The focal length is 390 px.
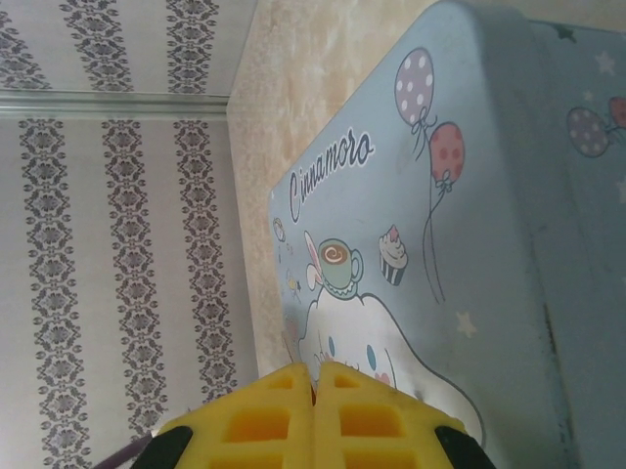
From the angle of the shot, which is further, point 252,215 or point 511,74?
point 252,215

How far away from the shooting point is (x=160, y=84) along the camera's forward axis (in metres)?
0.721

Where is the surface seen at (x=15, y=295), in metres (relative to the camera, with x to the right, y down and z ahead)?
(-0.516, 0.099, 0.659)

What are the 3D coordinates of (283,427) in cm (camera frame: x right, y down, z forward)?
(-0.6, 3.5, 7.2)

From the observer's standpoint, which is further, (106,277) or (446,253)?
(106,277)

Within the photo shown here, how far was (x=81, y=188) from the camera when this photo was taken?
2.347 feet

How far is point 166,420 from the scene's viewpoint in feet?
2.353

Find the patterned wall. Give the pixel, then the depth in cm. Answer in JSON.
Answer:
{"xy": [117, 254], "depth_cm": 72.4}

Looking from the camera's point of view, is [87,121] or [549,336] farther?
[87,121]

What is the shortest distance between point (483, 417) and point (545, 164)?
5.3cm

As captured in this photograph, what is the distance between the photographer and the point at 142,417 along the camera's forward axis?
2.310 feet

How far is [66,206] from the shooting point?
2.305 ft

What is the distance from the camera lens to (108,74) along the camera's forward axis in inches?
26.26

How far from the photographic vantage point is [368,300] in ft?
0.405

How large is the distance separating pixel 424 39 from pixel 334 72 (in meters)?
0.230

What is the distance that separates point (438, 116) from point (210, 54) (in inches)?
26.11

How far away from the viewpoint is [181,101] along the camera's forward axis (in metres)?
0.772

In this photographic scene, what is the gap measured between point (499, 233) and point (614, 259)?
0.070 feet
